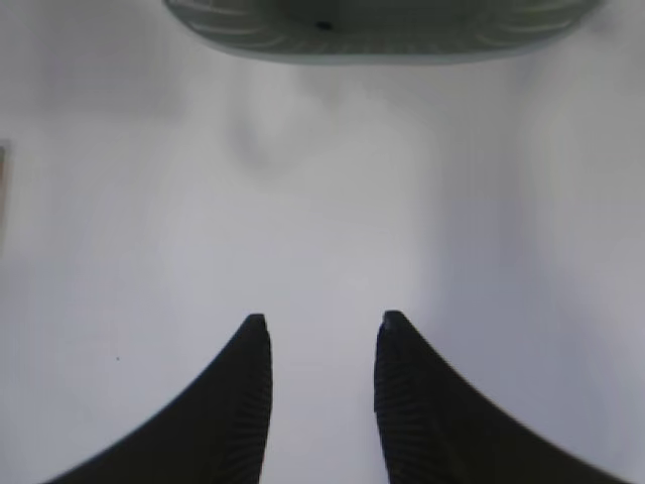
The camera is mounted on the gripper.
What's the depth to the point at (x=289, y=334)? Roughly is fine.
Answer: about 28 cm
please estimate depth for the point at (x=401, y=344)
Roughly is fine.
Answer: about 10 cm
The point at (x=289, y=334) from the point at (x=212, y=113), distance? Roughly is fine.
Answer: about 13 cm
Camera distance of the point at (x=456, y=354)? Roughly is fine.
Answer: about 27 cm
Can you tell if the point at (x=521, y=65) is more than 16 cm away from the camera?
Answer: yep
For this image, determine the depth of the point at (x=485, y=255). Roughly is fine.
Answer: about 26 cm
